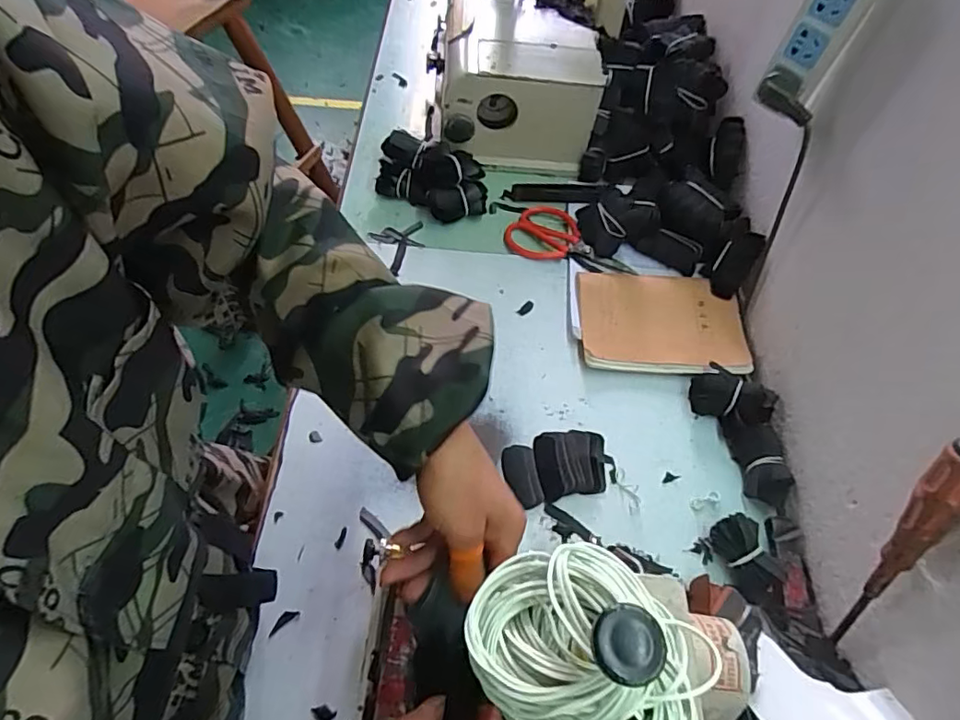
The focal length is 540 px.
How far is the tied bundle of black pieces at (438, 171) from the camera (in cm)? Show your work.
Edges: (379, 159), (487, 203)
True size ~ 16.7 cm
Apparent size = sqrt((487 - 379)**2 + (203 - 159)**2) = 117 px
Depth = focal length * true size / apparent size = 540 * 16.7 / 117 = 77.1 cm
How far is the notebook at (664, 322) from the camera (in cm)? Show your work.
Edges: (579, 322), (744, 328)
True size ~ 20.7 cm
Apparent size = sqrt((744 - 579)**2 + (328 - 322)**2) = 165 px
Depth = focal length * true size / apparent size = 540 * 20.7 / 165 = 67.7 cm
